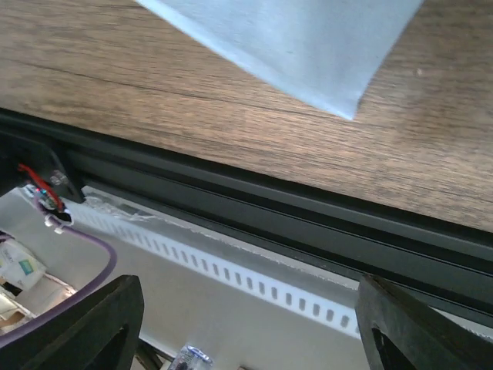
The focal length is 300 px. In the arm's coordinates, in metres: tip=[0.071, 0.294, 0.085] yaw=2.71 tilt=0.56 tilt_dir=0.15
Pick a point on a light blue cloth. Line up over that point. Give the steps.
Light blue cloth: pixel (319, 50)
Going straight down, the gripper lands at: (323, 162)
Error right in the picture: about -0.009 m
Error up in the picture: about 0.052 m
Picture right, in the arm's axes = (cos(yaw), sin(yaw)) = (cos(2.71), sin(2.71)) = (-0.908, 0.418)
Picture up, in the arm's axes = (-sin(yaw), cos(yaw)) = (-0.418, -0.908)
Move = error right * picture right + error up * picture up = -0.009 * (-0.908, 0.418) + 0.052 * (-0.418, -0.908) = (-0.014, -0.051) m
Goal = tip + move = (0.071, 0.294) + (-0.014, -0.051) = (0.057, 0.243) m
Distance to move = sqrt((-0.014)^2 + (-0.051)^2) = 0.053 m
Lined up to begin with (within 0.02 m)? 0.053 >= 0.02, so no
